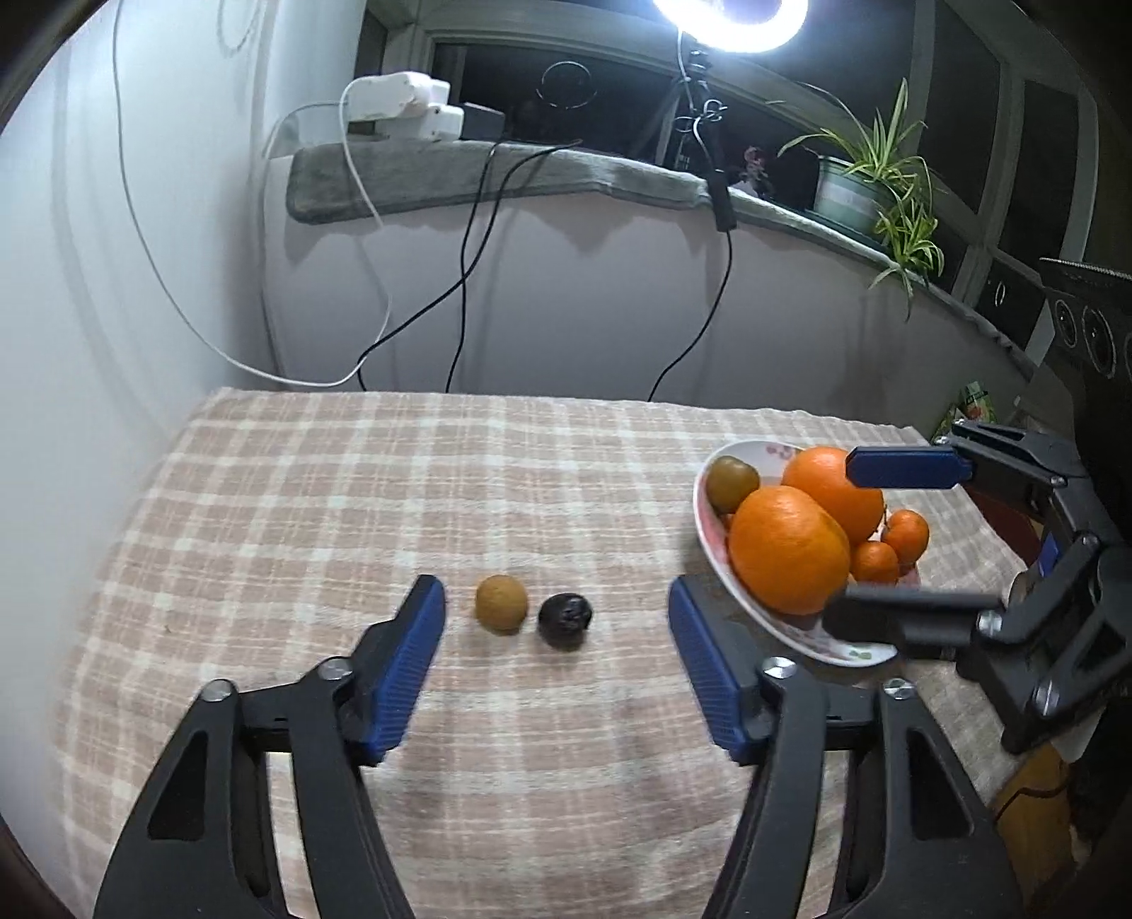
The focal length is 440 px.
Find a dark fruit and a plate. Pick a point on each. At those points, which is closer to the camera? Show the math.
Dark fruit: at (564, 617), depth ≈ 18.9 cm
Plate: at (768, 457), depth ≈ 28.9 cm
Compare the depths: 18.9 < 28.9
Answer: dark fruit
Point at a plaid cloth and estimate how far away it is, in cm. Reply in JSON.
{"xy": [548, 783], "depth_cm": 14.3}
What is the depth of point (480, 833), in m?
0.122
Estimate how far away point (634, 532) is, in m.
0.257
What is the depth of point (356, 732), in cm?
6.1
